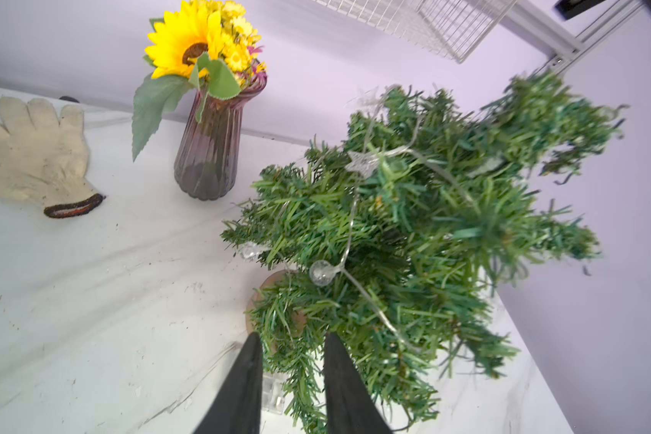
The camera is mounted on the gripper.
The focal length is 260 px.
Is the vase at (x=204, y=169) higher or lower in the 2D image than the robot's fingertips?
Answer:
Higher
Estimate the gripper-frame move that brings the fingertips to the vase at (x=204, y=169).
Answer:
140 millimetres to the left; 50 millimetres down; 307 millimetres forward
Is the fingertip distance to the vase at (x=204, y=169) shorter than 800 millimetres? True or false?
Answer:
True
